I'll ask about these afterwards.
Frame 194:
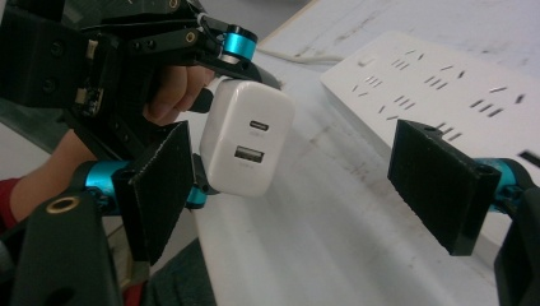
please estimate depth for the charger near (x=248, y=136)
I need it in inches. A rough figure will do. approximately 5 inches
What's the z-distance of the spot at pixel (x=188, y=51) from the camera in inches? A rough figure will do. approximately 6 inches
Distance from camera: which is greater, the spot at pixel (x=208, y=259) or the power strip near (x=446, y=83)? the spot at pixel (x=208, y=259)
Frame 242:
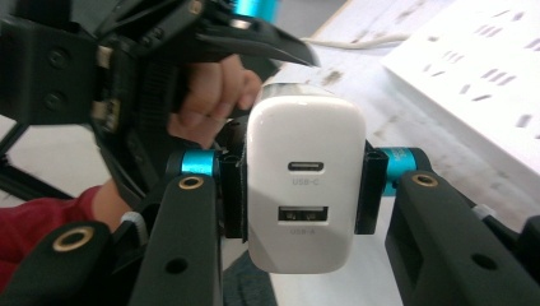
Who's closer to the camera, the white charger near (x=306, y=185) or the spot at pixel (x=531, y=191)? the white charger near (x=306, y=185)
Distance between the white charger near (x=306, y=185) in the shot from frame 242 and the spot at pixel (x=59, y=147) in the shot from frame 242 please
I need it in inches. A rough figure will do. approximately 81 inches
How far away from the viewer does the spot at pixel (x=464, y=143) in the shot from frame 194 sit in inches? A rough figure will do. approximately 6 inches
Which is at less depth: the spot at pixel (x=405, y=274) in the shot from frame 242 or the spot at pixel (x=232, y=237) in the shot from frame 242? the spot at pixel (x=405, y=274) in the shot from frame 242
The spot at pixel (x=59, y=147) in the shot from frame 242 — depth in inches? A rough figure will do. approximately 66 inches
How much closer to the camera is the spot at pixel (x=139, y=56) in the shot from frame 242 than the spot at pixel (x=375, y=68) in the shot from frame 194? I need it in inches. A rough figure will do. 4 inches
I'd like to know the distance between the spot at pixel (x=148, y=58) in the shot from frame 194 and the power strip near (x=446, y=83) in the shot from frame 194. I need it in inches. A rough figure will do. approximately 8 inches
